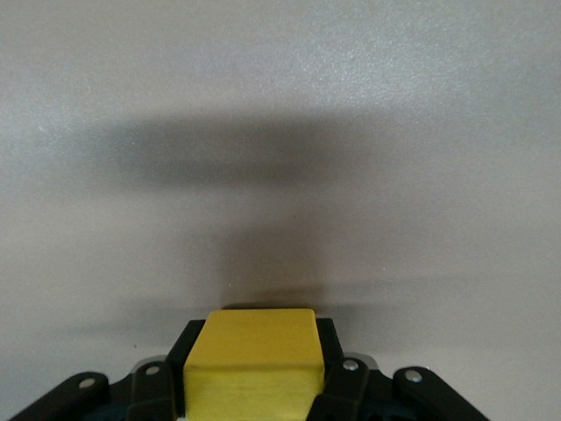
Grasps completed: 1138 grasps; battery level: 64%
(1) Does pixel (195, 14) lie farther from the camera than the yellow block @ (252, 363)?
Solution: yes
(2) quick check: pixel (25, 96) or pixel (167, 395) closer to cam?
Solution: Going with pixel (167, 395).
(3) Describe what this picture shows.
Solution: A black gripper at the bottom edge holds a yellow block against a plain grey surface with soft shadows on it.
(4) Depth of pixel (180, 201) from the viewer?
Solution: Approximately 15.3 cm.
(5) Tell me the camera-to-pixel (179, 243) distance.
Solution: 15.9 cm.
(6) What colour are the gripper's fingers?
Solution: Black
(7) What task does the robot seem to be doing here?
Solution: It seems to be holding or grasping a block between its gripper fingers.
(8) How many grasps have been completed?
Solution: 1138 grasps have been completed.
